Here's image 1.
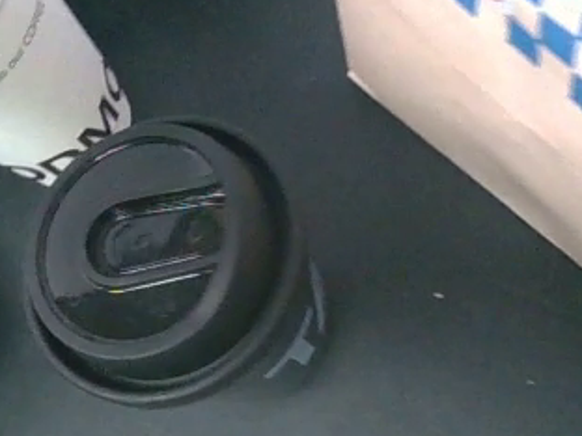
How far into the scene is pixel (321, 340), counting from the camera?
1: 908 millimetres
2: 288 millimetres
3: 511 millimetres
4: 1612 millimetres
2
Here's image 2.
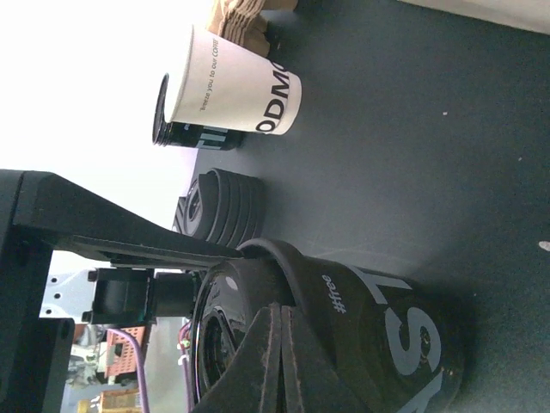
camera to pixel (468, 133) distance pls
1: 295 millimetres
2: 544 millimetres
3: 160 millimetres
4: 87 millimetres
3
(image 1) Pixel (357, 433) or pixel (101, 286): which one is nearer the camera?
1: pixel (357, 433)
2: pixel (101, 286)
2
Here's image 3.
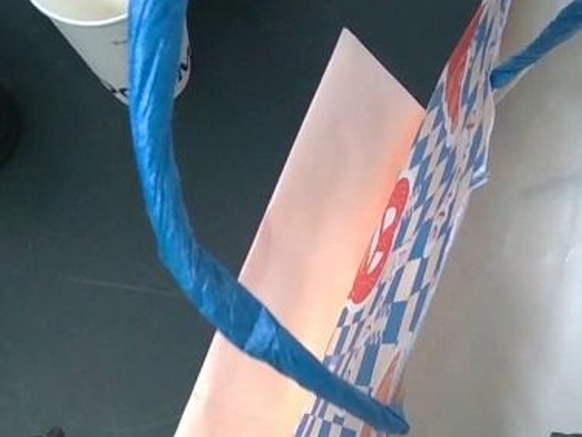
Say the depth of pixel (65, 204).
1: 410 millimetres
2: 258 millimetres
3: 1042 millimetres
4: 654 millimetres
1
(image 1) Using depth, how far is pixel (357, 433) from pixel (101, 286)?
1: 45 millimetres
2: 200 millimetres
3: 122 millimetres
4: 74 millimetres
3
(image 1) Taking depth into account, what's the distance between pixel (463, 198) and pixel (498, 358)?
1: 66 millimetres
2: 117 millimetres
1
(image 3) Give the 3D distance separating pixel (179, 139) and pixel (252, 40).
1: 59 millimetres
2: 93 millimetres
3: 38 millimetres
2
